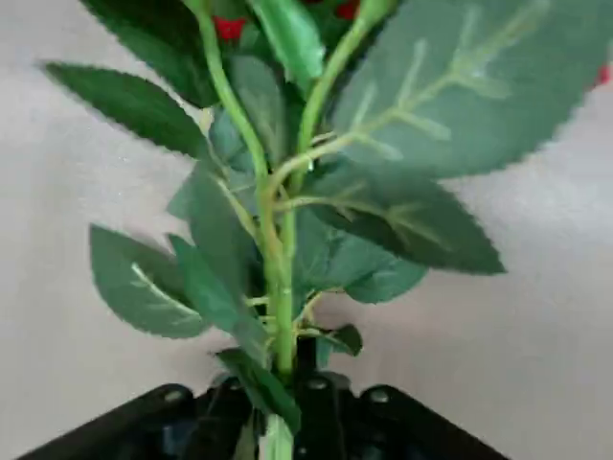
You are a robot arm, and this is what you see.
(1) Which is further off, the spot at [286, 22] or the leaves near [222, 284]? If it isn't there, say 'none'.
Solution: The leaves near [222, 284].
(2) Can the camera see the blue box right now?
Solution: Nope.
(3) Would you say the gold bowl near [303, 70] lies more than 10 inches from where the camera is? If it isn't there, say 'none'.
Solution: none
